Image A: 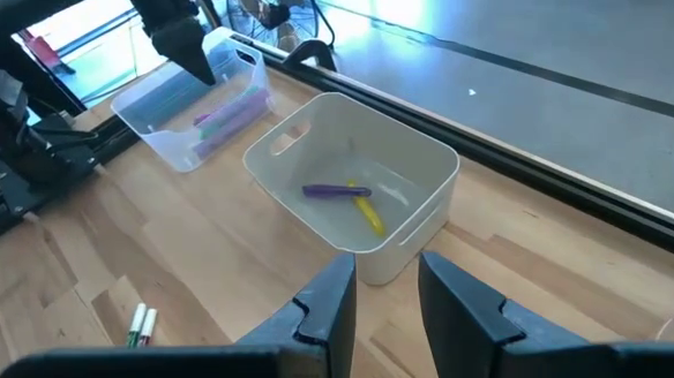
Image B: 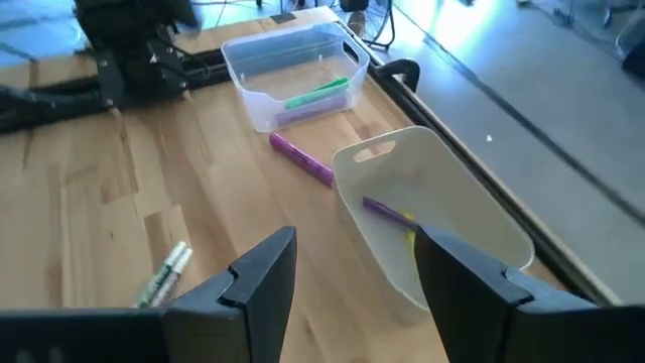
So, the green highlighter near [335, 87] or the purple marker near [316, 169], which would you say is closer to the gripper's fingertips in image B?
purple marker
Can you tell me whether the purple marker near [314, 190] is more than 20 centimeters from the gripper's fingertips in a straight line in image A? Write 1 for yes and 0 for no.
1
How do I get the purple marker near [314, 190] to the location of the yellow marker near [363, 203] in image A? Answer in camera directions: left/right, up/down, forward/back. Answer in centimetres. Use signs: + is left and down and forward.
-5.6, 1.5, -2.4
